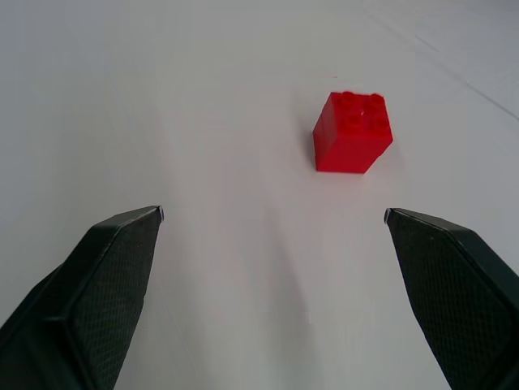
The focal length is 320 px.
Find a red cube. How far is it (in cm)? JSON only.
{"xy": [353, 132], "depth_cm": 16.6}
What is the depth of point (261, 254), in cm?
16.2
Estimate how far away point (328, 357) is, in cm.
13.9
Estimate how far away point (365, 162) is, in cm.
18.4
